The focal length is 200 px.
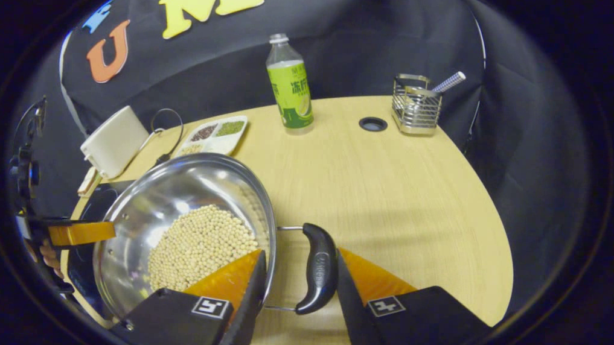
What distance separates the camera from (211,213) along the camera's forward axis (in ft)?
0.764

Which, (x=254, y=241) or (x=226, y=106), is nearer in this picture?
(x=254, y=241)

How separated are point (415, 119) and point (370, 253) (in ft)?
0.866

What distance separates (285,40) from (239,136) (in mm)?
236

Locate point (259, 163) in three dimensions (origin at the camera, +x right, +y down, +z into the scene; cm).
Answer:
(-8.2, -1.9, 32.7)

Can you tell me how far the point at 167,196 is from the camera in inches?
9.47

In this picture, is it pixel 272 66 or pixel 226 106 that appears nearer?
pixel 272 66

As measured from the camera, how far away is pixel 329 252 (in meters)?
0.125

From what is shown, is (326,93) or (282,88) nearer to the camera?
(282,88)

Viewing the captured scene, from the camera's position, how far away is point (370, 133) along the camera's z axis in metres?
0.346

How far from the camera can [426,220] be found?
0.656 ft

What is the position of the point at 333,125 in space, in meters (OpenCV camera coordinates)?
(0.055, -0.110, 0.385)

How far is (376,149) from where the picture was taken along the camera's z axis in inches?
12.21

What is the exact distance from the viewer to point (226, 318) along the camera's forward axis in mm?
53

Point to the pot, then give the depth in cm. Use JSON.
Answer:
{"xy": [173, 192], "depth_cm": 24.3}

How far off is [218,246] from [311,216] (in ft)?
0.402

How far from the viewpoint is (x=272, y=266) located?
12.0 cm

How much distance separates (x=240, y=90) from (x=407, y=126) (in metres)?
0.526
